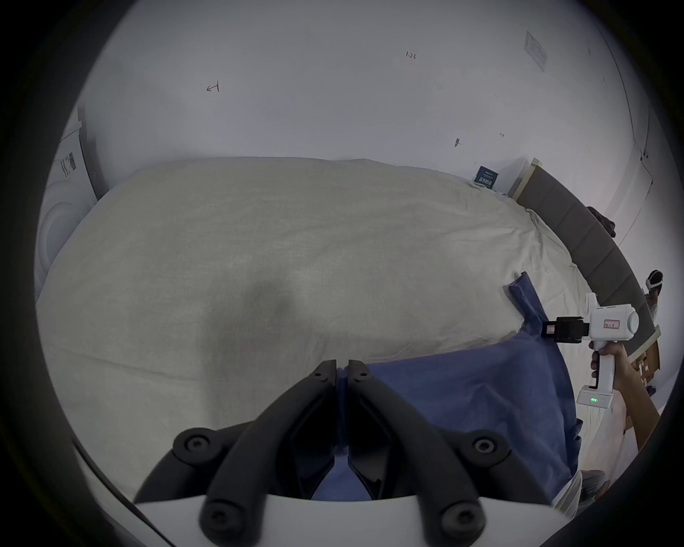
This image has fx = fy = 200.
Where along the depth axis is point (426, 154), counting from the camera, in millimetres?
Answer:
Roughly 729 mm from the viewpoint.
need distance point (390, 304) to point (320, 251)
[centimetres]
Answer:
My estimate is 13.4 cm.
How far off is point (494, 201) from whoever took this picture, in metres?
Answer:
About 0.717 m.
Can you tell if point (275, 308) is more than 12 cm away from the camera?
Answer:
yes
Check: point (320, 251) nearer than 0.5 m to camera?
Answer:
yes
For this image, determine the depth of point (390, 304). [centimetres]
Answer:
27.2 cm, roughly.
